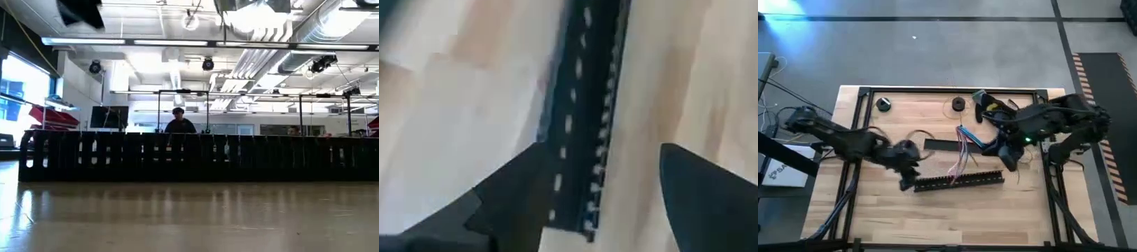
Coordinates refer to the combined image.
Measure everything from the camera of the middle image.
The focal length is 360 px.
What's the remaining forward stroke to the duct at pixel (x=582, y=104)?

194 mm

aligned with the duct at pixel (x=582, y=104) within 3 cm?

no

